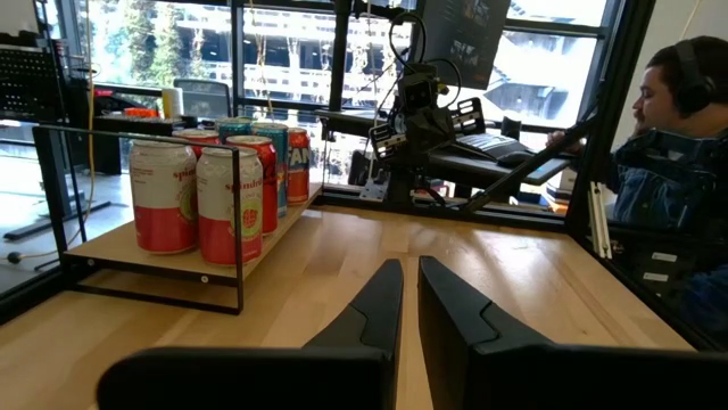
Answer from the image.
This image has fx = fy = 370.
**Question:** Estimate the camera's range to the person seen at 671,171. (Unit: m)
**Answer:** 0.735 m.

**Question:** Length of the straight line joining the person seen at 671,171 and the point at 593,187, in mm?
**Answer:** 191 mm.

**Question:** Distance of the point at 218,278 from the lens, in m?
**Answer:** 0.378 m.

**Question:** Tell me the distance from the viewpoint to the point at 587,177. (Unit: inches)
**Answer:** 27.9 in.

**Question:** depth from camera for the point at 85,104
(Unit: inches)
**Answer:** 79.7 in.

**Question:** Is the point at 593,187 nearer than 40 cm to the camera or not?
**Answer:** No.

